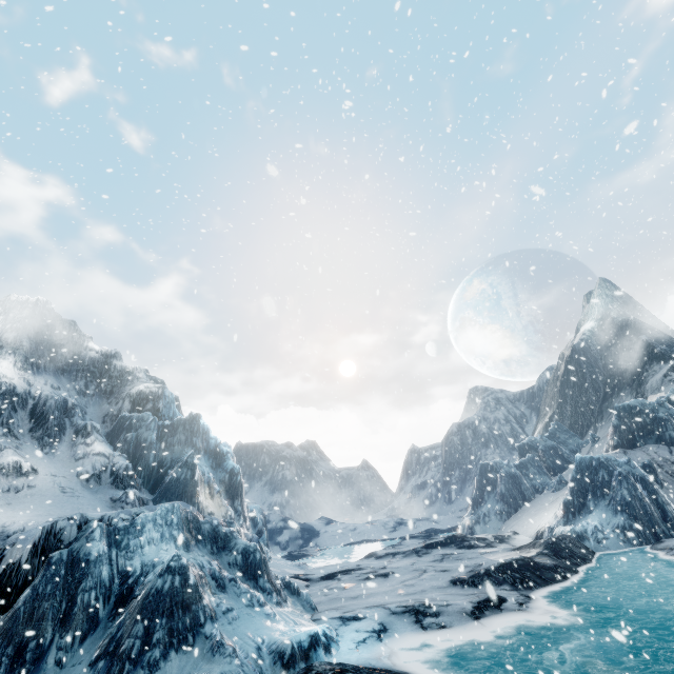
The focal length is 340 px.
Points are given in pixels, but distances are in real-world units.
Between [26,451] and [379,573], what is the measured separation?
24734mm

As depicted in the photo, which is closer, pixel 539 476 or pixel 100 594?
pixel 100 594

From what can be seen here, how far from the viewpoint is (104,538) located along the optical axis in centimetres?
1280

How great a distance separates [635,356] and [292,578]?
1927 inches

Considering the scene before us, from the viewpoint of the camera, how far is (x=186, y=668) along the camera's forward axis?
923cm

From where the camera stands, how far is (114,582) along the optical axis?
1170 centimetres

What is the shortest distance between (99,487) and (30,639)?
50.4 ft

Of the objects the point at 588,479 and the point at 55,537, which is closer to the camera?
the point at 55,537

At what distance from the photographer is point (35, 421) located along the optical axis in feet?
82.5

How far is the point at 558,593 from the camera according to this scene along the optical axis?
14539 mm

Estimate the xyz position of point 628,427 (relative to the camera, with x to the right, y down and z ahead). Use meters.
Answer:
(27.00, 8.35, 31.25)

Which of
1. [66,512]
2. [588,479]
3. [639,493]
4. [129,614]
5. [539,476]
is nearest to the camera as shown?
[129,614]

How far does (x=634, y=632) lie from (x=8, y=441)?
33.1 metres

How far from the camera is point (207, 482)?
1161 inches

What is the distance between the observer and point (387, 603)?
48.9ft

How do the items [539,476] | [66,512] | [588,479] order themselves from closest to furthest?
[66,512] < [588,479] < [539,476]

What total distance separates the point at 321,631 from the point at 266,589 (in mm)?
4037

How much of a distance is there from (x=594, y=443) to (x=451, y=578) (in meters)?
32.7

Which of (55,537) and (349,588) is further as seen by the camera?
(349,588)

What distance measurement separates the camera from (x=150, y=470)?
2783cm

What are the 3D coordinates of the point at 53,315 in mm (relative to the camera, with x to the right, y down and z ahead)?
(-31345, -2384, 37219)

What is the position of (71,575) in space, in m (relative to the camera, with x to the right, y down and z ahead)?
(-8.92, 8.00, 11.30)

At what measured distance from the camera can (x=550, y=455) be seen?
4125 centimetres
